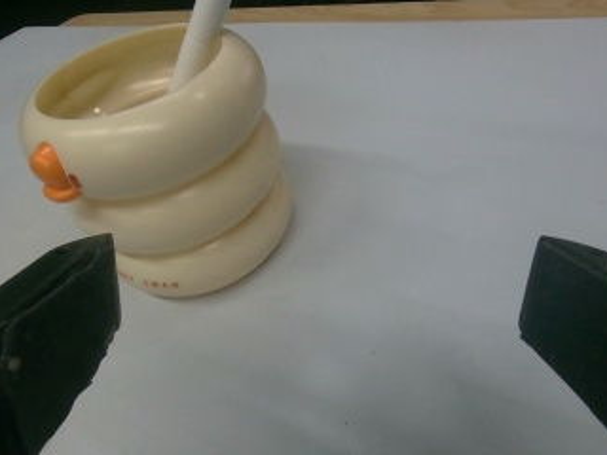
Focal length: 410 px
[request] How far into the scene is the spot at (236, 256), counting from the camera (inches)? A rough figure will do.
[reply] 7 in.
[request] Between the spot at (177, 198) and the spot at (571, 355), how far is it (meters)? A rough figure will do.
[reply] 0.13 m.
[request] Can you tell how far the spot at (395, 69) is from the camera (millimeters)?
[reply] 326 mm.
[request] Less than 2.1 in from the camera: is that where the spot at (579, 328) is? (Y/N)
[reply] N.
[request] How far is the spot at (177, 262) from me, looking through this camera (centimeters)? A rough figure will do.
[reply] 17 cm.
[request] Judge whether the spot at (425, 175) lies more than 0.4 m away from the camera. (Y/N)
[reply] N.
